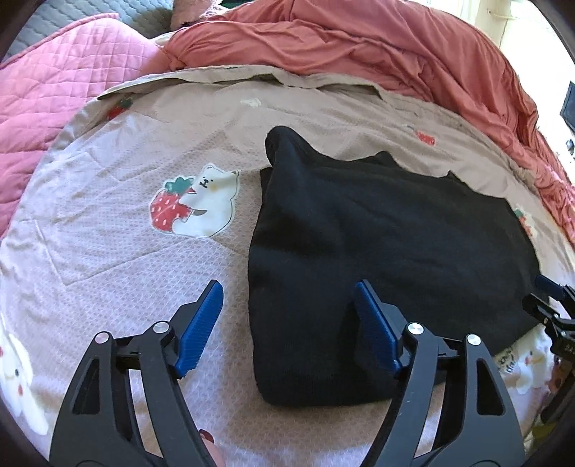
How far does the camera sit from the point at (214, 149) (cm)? 23.2 cm
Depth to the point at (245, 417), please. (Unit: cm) 9.0 cm
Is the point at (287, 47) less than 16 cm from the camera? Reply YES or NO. NO
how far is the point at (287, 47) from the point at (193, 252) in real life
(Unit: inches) 18.4 in
